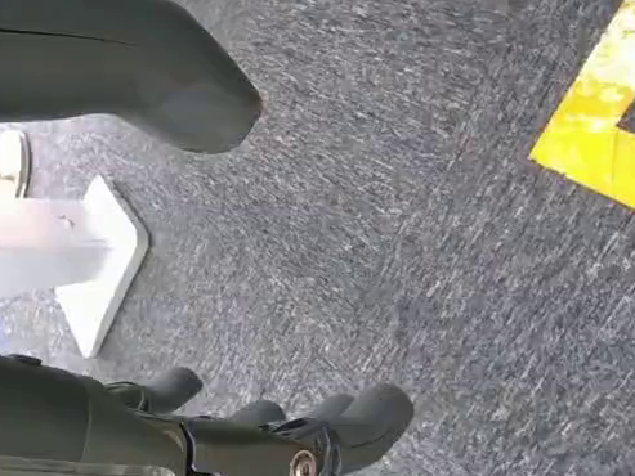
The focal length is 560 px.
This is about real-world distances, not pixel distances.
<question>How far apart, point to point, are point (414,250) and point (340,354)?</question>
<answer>17.3 cm.</answer>
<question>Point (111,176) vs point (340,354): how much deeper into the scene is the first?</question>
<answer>44.0 cm.</answer>
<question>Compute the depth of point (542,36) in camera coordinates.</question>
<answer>63.6 cm.</answer>
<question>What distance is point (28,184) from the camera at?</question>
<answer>147.3 cm.</answer>
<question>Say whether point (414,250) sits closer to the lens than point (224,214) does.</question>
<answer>Yes.</answer>
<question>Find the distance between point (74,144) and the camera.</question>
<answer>132.3 cm.</answer>
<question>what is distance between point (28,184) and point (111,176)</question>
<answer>44.9 cm.</answer>
